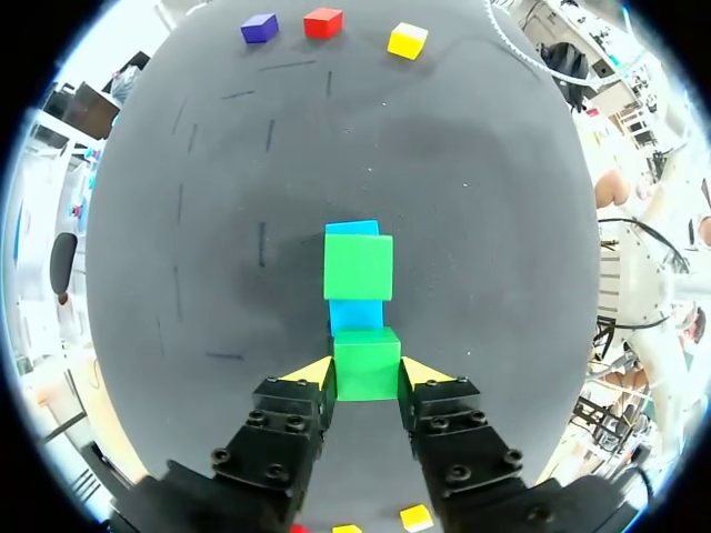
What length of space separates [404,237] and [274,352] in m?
0.13

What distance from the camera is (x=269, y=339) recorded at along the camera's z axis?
0.16 m

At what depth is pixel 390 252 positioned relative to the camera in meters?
0.10

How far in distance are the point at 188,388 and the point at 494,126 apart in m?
0.39

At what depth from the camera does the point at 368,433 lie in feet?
0.54

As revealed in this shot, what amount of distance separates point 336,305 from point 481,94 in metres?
0.25

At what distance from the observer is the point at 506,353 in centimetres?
17.6

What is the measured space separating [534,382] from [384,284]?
220mm

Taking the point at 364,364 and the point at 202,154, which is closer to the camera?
the point at 364,364

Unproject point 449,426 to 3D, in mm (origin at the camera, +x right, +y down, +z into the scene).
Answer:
(28, 52, 62)

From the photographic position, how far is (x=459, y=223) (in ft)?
0.55

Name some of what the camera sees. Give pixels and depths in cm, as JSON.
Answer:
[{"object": "green cube", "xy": [368, 359], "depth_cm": 10.6}]

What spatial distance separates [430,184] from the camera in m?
0.17

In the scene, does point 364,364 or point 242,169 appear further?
point 242,169

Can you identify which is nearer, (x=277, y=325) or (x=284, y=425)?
(x=284, y=425)

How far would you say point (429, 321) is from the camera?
0.17 metres

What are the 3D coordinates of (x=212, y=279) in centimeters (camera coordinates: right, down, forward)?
(-11.9, 0.6, 15.3)

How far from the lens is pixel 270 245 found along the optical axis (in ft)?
0.52
